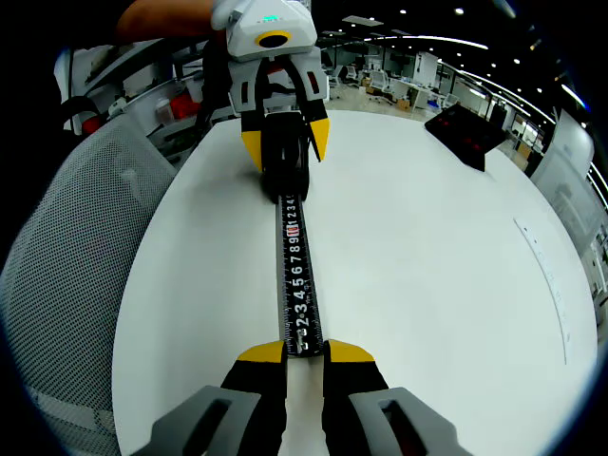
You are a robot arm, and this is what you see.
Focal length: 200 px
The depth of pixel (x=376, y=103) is 309 centimeters.
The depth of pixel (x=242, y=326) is 13 centimeters.
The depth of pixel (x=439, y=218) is 19 centimeters.
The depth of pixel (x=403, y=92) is 297 centimeters.
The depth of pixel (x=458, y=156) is 33 centimeters.
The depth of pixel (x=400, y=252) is 17 centimeters.
